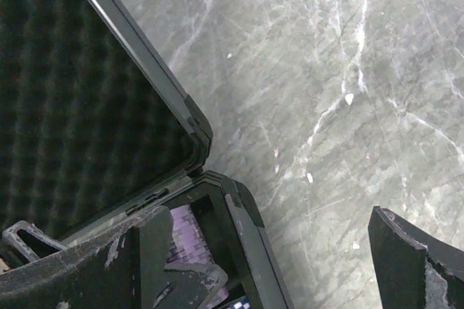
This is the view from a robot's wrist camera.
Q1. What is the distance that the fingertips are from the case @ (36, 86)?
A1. 253 mm

